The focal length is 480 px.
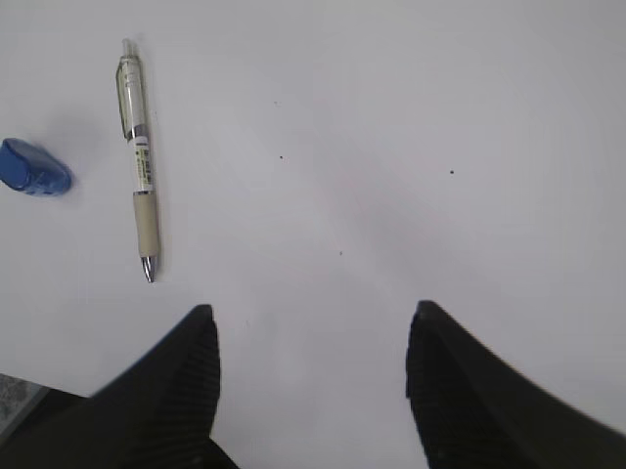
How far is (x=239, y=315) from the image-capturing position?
0.295 meters

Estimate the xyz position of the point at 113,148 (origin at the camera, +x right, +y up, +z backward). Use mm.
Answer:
(-127, 43, -304)

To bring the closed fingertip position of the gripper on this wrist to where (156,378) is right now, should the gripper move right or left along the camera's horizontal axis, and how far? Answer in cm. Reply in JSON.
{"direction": "left", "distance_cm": 2.6}

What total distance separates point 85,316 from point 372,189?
19.7 centimetres

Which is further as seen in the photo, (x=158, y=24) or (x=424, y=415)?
(x=158, y=24)

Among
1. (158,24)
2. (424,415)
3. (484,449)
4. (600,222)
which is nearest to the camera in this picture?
(484,449)

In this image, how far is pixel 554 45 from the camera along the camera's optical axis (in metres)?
0.276

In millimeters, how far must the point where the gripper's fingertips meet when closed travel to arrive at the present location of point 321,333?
174

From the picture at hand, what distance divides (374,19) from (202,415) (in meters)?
0.251

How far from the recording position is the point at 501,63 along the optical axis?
0.916 feet

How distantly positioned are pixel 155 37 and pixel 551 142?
246 mm

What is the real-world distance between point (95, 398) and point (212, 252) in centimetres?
22.0

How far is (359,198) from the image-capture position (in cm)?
28.8

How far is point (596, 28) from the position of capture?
274mm

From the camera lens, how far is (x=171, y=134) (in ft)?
0.986

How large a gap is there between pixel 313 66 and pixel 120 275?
0.176m

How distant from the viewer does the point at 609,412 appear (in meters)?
0.271

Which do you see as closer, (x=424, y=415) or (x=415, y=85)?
(x=424, y=415)

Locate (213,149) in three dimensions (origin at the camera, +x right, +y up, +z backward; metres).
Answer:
(-0.063, 0.041, -0.298)

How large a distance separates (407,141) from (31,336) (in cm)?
26.7

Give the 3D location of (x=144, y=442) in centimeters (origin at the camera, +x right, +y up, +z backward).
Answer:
(-2.5, -3.3, -7.0)

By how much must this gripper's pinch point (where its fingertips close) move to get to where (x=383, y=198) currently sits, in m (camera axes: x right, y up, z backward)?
(0.042, 0.036, -0.165)

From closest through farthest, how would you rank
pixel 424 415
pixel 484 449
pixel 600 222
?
pixel 484 449 < pixel 424 415 < pixel 600 222

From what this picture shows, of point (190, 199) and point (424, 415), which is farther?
point (190, 199)

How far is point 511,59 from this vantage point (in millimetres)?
279

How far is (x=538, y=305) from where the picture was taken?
0.276 m

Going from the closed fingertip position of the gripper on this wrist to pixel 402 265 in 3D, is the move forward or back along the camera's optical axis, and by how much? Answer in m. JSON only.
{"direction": "forward", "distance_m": 0.163}
